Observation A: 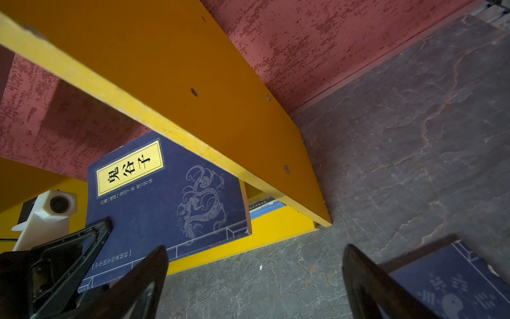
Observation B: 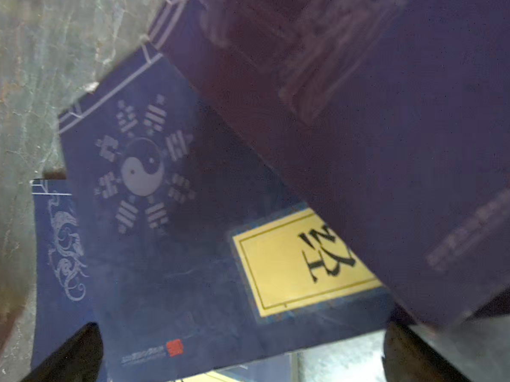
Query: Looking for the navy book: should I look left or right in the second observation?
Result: right
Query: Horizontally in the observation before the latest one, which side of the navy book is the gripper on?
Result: right
